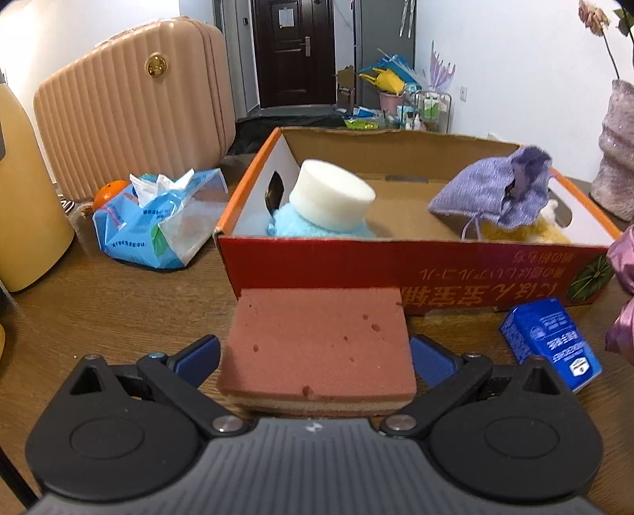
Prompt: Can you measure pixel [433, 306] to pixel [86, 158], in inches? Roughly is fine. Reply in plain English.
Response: In the real scene, pixel [433, 306] and pixel [86, 158] are separated by 18 inches, point to point.

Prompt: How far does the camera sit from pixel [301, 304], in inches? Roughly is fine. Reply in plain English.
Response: The camera sees pixel [301, 304] at a depth of 7 inches.

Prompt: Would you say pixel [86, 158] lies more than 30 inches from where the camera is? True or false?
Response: False.

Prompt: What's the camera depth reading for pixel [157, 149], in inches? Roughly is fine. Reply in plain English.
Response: The photo places pixel [157, 149] at a depth of 12 inches.

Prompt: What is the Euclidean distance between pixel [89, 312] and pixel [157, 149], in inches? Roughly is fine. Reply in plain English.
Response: Going straight from pixel [89, 312] to pixel [157, 149] covers 9 inches.

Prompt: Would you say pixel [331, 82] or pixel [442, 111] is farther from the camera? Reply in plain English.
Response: Between pixel [331, 82] and pixel [442, 111], the more distant from the lens is pixel [331, 82].

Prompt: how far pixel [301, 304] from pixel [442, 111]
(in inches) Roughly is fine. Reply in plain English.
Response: The distance of pixel [301, 304] from pixel [442, 111] is about 74 inches.

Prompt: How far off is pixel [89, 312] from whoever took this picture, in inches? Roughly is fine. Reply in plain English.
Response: In this image, the depth of pixel [89, 312] is roughly 8 inches.

